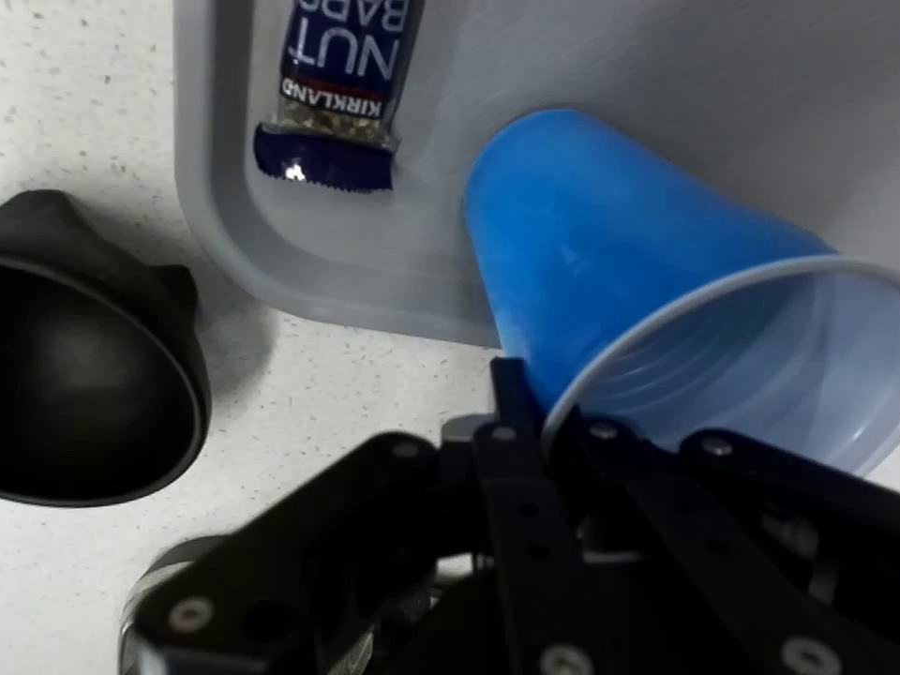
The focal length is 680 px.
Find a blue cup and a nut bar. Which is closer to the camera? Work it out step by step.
Blue cup: at (613, 233), depth ≈ 14.9 cm
Nut bar: at (342, 85), depth ≈ 20.1 cm
Comparison: 14.9 < 20.1
Closer to the camera: blue cup
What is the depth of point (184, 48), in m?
0.198
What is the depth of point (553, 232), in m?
0.165
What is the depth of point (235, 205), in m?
0.241
